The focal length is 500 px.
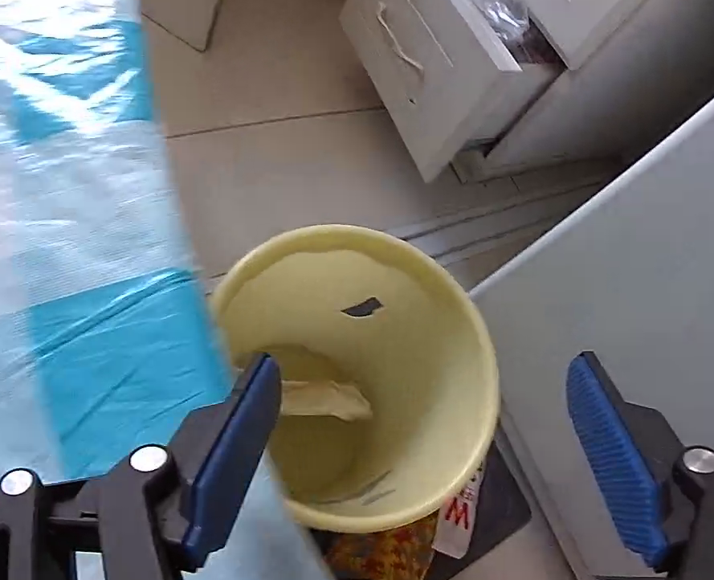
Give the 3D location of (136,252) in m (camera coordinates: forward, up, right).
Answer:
(0.135, 0.009, -0.065)

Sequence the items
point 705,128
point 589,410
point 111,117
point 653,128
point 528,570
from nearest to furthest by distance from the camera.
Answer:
point 589,410
point 111,117
point 705,128
point 528,570
point 653,128

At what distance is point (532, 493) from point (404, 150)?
1.774 feet

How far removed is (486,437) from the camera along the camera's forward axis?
1.098ft

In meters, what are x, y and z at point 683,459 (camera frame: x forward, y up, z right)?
(0.068, -0.031, 0.054)

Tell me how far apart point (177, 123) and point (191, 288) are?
1.949ft

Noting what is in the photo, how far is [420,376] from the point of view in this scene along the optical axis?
17.65 inches

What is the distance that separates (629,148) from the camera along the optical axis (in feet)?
2.657

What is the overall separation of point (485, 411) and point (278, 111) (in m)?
0.551

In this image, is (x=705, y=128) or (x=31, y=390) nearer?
(x=31, y=390)

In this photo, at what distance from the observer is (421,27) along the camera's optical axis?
54.3 cm

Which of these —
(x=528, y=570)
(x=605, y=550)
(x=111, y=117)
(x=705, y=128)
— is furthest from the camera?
(x=528, y=570)

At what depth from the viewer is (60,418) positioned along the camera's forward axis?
11.2 centimetres

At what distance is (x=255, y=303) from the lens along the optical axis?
0.369 metres

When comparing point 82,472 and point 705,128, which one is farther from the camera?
point 705,128

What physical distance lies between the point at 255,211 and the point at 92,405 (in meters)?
0.542

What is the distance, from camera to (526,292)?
45.4cm

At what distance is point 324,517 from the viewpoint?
282mm

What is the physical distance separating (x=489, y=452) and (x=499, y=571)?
0.159 metres

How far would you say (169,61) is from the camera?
674 mm

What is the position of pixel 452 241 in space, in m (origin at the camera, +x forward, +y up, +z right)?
(0.725, 0.072, 0.142)

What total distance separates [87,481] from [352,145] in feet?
2.292

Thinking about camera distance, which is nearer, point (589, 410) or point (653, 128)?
point (589, 410)
